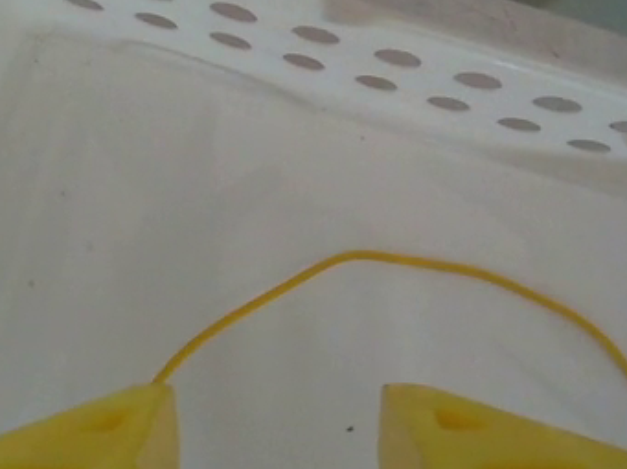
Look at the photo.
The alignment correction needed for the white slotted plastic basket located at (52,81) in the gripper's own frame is 47 millimeters to the left and 19 millimeters up.
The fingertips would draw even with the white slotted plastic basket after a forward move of 74 millimeters.
